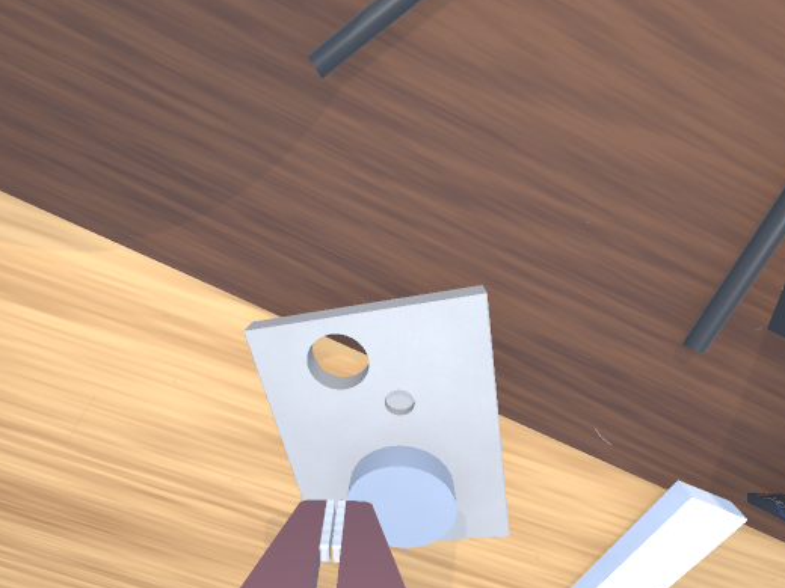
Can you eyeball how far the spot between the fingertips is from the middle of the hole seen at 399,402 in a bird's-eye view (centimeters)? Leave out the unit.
1.9

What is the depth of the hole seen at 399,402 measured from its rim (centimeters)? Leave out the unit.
0.3

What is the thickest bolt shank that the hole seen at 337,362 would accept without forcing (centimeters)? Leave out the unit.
2.1

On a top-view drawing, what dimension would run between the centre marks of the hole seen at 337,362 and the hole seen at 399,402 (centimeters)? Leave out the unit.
2.6

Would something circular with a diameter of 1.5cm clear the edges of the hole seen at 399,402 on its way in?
no

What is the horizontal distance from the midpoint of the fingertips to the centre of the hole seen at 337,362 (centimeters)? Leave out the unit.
2.6

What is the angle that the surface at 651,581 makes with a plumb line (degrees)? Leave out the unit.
90

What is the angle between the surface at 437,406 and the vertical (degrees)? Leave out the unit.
90

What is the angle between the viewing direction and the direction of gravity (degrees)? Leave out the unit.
18

